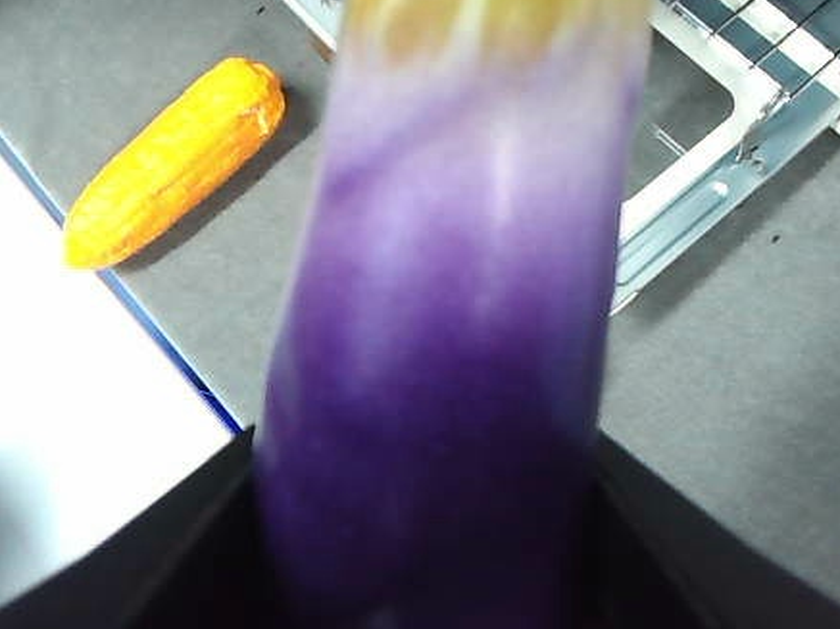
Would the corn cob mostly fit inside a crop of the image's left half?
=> yes
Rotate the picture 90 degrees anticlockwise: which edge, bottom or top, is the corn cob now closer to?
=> bottom
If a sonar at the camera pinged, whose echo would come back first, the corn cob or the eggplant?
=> the eggplant
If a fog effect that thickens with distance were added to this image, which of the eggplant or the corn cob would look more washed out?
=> the corn cob
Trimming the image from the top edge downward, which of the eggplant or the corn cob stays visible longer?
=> the eggplant
